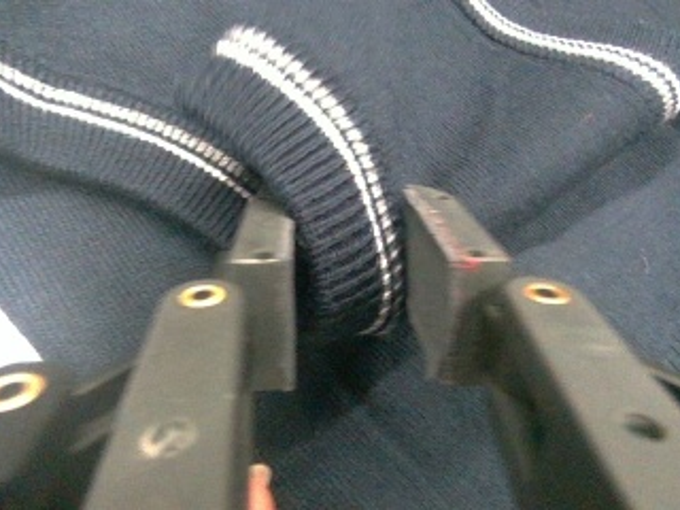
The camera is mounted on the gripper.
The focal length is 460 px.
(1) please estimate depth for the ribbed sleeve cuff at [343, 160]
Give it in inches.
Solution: 4.0 in.
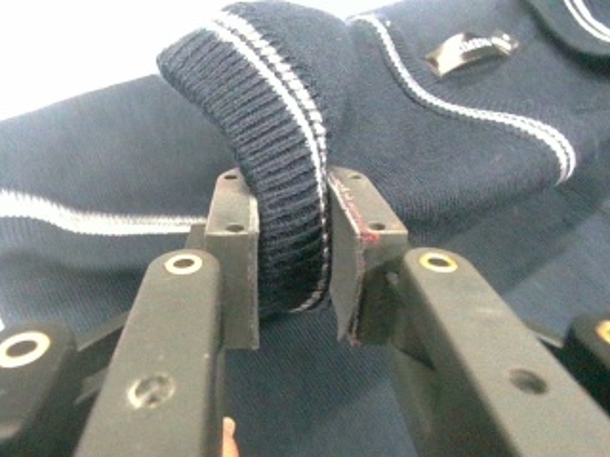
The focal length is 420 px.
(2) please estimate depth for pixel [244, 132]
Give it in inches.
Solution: 4.0 in.
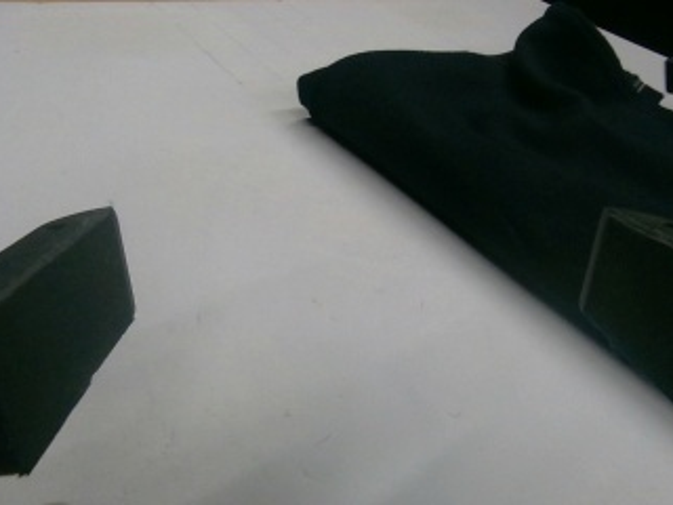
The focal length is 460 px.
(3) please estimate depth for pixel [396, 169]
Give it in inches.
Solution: 9.0 in.
